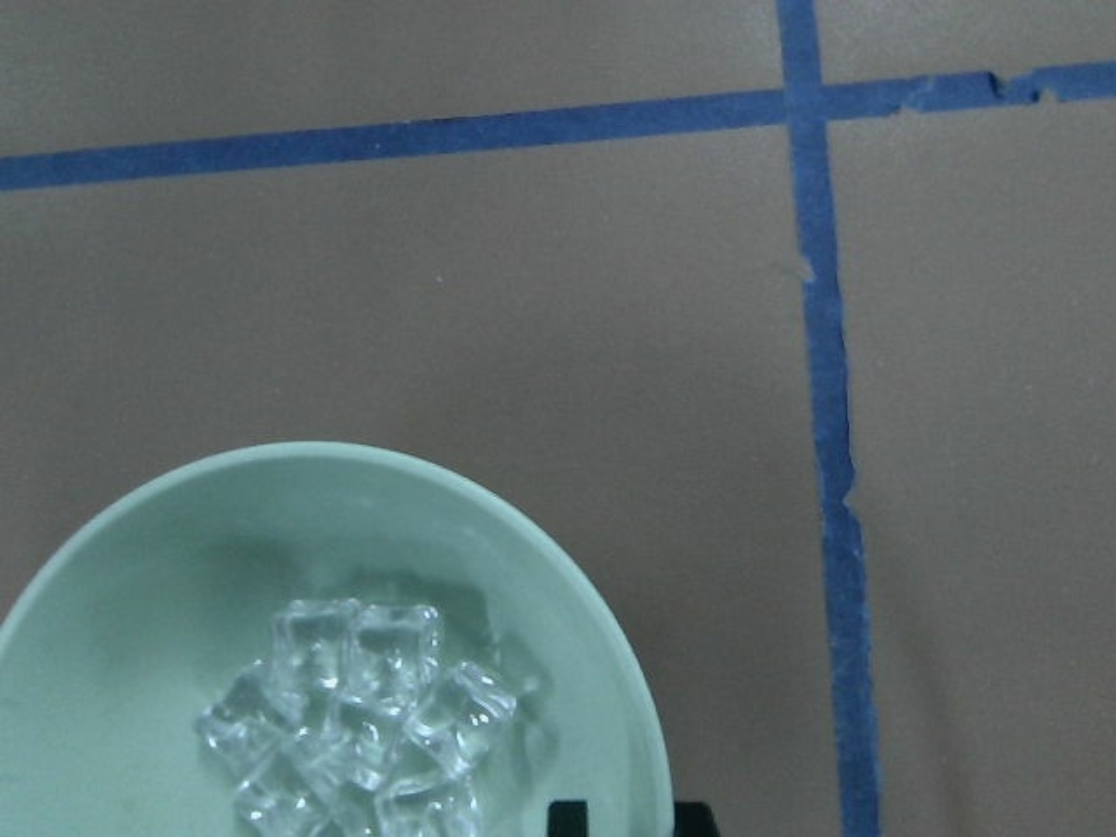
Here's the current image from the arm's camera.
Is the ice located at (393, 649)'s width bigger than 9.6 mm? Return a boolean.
true

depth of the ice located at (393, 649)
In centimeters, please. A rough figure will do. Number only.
20

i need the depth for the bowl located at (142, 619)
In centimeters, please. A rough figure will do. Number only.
18

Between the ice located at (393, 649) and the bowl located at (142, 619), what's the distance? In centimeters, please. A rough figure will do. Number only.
6

